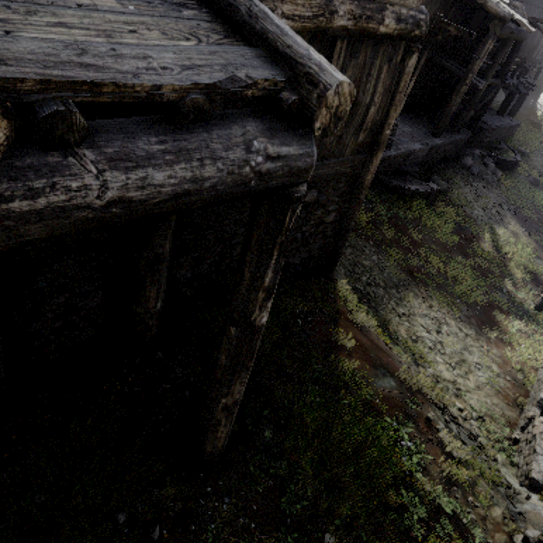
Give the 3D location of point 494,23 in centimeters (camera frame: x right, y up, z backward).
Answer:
(895, 999, -1760)

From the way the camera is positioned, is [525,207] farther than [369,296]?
Yes

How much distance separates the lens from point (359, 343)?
849cm

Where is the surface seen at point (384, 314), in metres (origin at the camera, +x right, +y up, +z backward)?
(3.11, -1.14, -12.49)

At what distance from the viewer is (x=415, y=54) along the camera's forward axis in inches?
285

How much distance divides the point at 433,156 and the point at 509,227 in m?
4.72

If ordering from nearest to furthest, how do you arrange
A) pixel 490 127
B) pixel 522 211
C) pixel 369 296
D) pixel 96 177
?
pixel 96 177
pixel 369 296
pixel 522 211
pixel 490 127

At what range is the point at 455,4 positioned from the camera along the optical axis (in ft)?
59.2

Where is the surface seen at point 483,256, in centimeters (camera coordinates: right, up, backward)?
(809, 62, -1728)

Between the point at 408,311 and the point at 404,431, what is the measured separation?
6.40m

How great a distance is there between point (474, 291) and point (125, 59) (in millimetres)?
15247

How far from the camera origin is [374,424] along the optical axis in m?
7.06

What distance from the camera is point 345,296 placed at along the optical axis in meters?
10.0

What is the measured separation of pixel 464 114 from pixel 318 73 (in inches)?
829

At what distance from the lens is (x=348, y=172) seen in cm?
830

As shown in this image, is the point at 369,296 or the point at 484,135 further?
the point at 484,135

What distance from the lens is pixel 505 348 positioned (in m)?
13.7

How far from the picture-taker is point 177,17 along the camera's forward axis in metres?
3.02

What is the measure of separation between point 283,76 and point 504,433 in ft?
36.4

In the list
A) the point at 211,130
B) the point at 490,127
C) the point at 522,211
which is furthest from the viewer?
the point at 490,127

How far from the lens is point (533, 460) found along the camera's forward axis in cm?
967

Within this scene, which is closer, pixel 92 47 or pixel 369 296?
pixel 92 47

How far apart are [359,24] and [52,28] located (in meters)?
4.68
